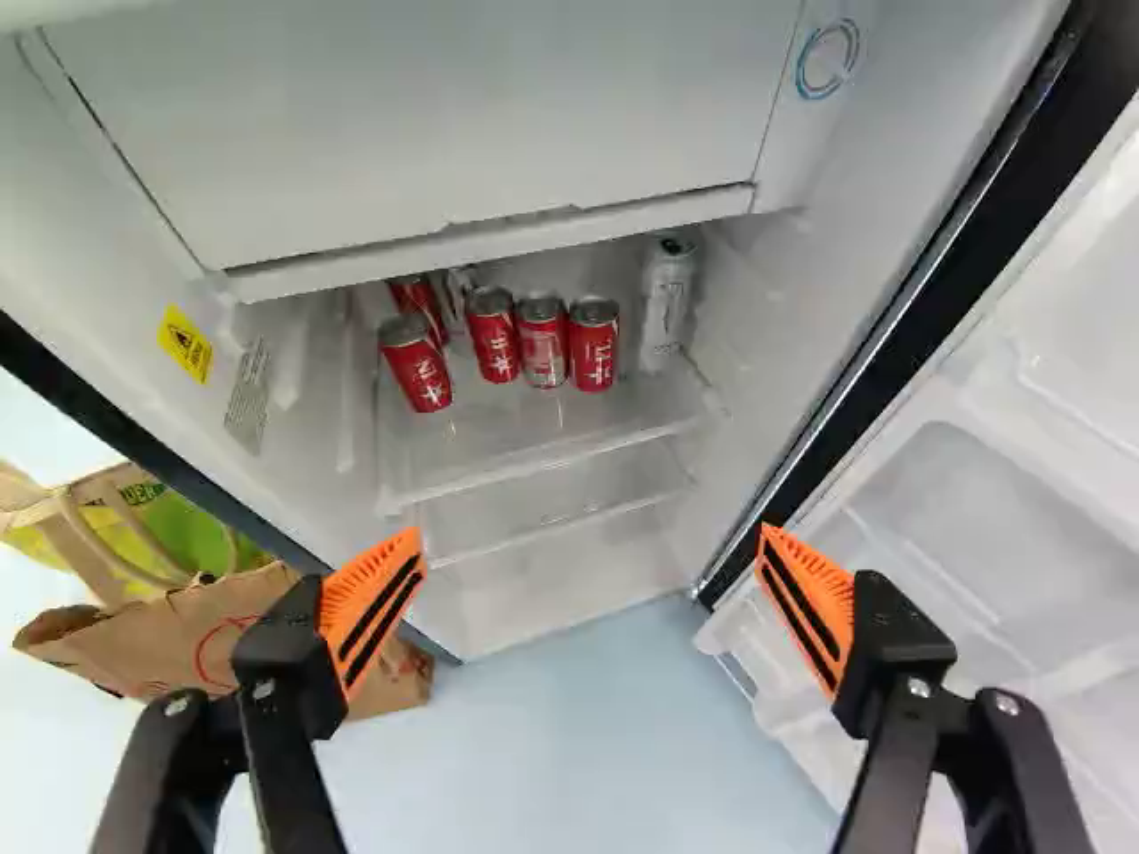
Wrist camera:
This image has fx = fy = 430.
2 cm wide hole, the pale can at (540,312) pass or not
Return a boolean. false
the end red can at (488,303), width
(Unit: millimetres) 48
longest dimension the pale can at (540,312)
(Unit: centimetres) 11
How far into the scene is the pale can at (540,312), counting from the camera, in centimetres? 46
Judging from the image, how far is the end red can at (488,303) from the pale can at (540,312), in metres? 0.06
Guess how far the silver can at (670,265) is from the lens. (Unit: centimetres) 43
